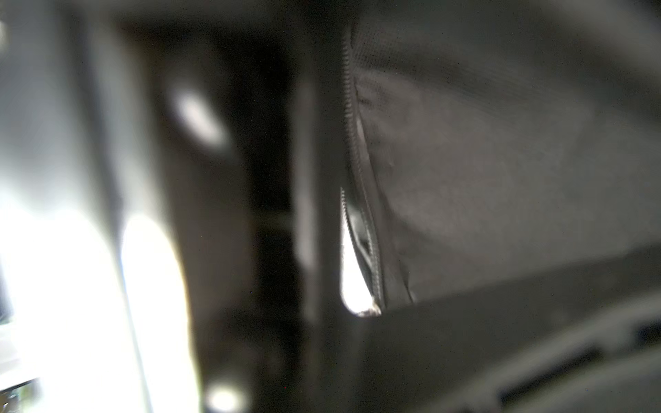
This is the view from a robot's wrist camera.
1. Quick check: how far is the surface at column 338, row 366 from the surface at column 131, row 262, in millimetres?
143 mm
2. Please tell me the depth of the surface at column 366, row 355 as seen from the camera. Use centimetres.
8.0 cm
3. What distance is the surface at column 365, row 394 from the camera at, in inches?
2.4 in
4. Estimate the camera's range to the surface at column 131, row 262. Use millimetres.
142 mm
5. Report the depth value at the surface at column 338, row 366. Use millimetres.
78 mm
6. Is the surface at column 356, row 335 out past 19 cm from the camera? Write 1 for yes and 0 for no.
0
